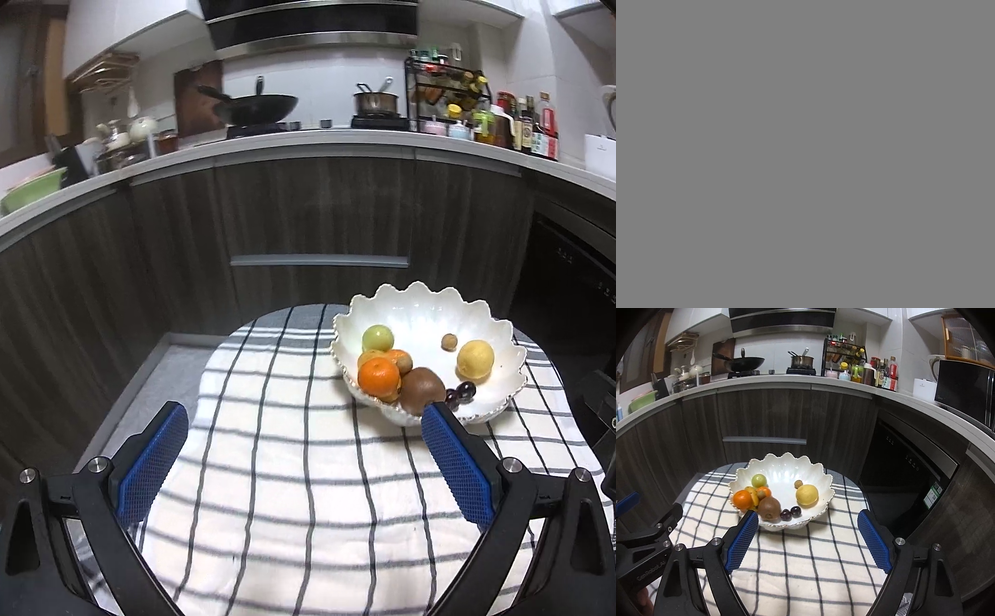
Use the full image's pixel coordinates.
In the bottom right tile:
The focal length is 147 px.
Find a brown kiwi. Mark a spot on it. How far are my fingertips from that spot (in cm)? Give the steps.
Where the fingertips would meet: pixel (808, 511), depth ≈ 12.9 cm
Brown kiwi: pixel (769, 507), depth ≈ 32.6 cm
Forward = object depth - fingertip depth = 32.6 - 12.9 = 19.7 cm
Right of the fingertips ≈ -9.0 cm
Down from the fingertips ≈ 4.8 cm
Straight-line distance = sqrt(forward^2 + right^2 + down^2) = sqrt(19.7^2 + (-9.0)^2 + 4.8^2) = 22.2 cm
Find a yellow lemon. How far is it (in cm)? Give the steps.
Pixel: (807, 494)
Edges: (796, 499), (817, 489)
Size in the image = sqrt((817 - 796)^2 + (499 - 489)^2) = 23 px
Actual size ≈ 6.0 cm
Distance from the camera = focal length * actual size / size in the image = 147 * 6.0 / 23 = 38.3 cm
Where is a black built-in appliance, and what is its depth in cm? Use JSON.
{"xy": [907, 479], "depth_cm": 47.8}
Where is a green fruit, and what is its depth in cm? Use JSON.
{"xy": [759, 480], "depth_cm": 40.7}
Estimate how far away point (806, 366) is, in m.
0.825
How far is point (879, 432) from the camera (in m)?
0.729
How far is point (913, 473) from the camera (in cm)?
44.0
